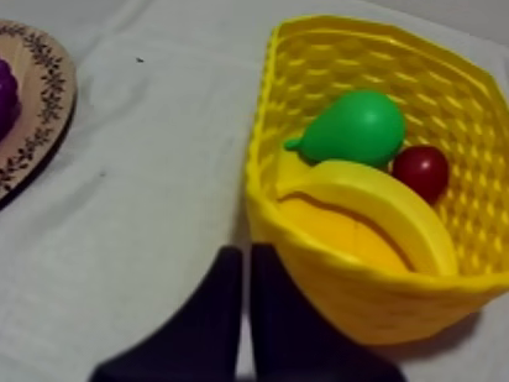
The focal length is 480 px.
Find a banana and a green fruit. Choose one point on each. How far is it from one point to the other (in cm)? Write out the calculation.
Banana: pixel (345, 184), depth ≈ 33.9 cm
Green fruit: pixel (353, 134), depth ≈ 34.6 cm
Offset in the image plane ≈ 3.7 cm
Depth offset = 34.6 - 33.9 = 0.7 cm
Distance = √(offset in the image plane² + depth offset²) = √(3.7² + 0.7²) = 3.8 cm
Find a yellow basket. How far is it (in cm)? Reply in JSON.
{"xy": [334, 55], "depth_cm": 35.8}
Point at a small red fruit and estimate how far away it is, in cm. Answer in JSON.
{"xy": [420, 169], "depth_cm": 34.5}
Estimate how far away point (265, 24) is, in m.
0.528
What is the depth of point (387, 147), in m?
0.346
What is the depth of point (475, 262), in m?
0.296
